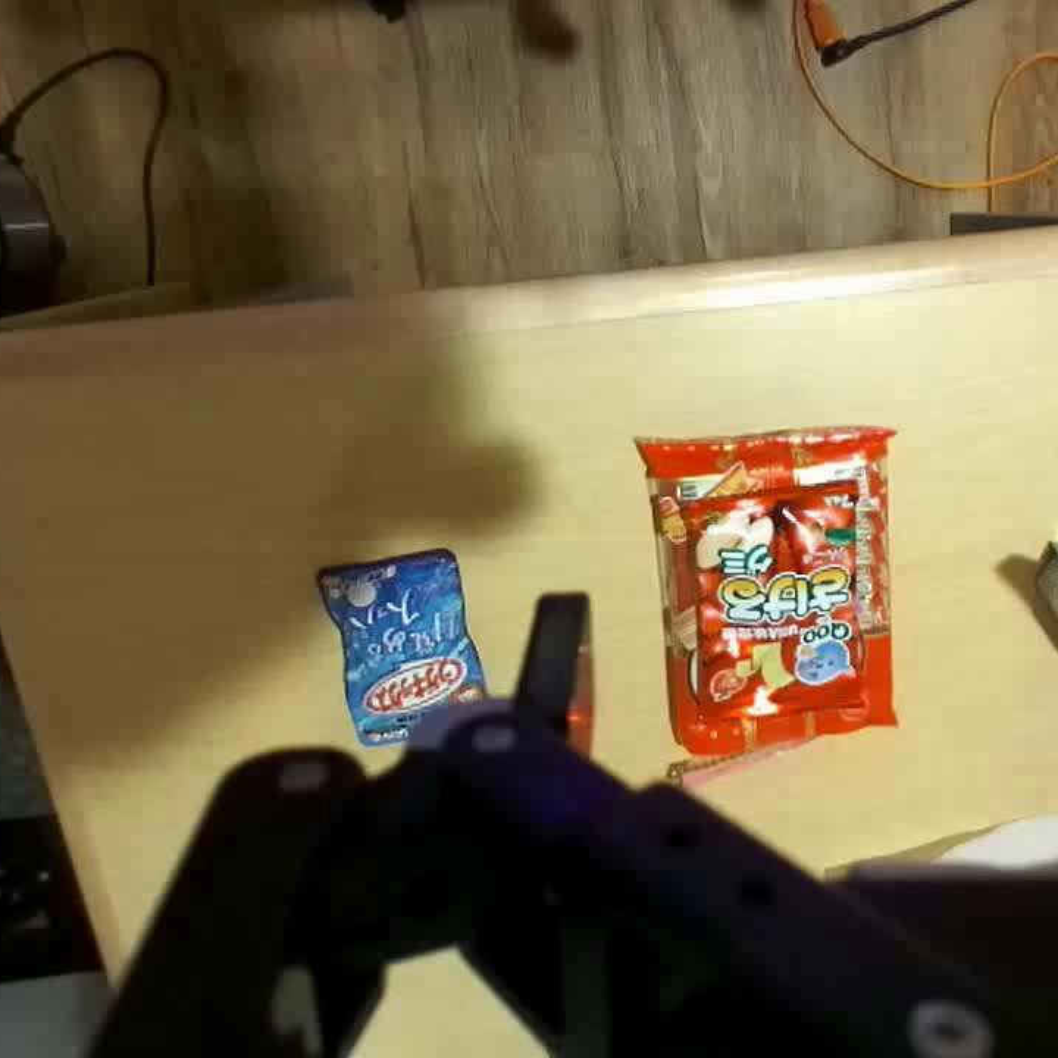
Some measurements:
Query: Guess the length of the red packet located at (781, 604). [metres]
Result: 0.197 m
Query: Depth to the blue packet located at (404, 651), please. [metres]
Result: 0.656 m
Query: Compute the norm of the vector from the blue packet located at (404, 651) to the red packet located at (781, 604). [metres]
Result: 0.230 m
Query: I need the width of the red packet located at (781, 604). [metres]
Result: 0.139 m
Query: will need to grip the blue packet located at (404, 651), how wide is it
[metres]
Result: 0.077 m
